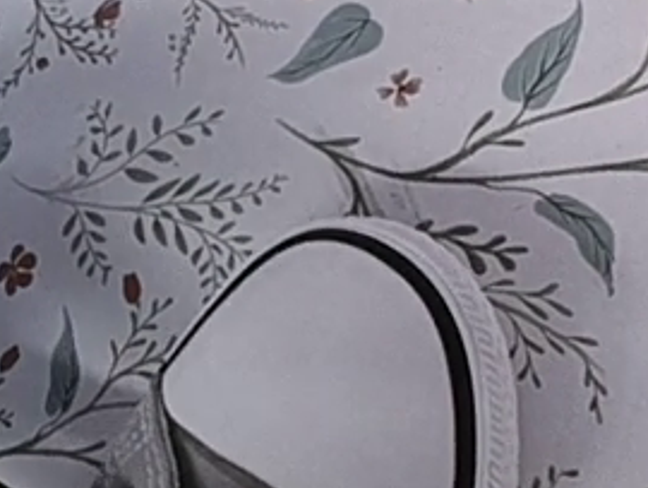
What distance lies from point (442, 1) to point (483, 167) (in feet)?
0.165

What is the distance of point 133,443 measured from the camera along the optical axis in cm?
16.2

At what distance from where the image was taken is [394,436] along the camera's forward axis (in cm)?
14.5

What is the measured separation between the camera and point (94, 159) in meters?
0.248

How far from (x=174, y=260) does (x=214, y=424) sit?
0.079 m

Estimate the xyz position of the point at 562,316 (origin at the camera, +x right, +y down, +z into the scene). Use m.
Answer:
(0.054, 0.016, 0.179)

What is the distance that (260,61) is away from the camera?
0.766 feet

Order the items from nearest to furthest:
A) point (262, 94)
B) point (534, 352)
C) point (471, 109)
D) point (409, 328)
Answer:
point (409, 328) < point (534, 352) < point (471, 109) < point (262, 94)

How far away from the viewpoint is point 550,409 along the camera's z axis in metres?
0.173

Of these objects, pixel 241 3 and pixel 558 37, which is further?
pixel 241 3

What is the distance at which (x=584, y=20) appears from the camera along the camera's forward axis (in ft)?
0.645

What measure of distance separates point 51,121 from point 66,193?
30 mm

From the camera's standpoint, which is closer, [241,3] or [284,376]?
[284,376]

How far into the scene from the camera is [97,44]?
10.39 inches

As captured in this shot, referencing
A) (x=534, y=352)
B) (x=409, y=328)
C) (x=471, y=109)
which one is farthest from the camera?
(x=471, y=109)

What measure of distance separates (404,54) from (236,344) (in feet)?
0.319

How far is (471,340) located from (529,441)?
3.7 centimetres

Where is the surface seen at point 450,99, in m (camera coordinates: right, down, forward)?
(0.033, -0.036, 0.206)

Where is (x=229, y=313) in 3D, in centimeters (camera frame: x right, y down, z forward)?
(-1.9, 1.4, 16.6)

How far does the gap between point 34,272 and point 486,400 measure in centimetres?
15.3

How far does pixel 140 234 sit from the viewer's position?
0.232 meters

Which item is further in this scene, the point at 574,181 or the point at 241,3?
the point at 241,3

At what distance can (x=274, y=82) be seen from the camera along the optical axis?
0.752 ft
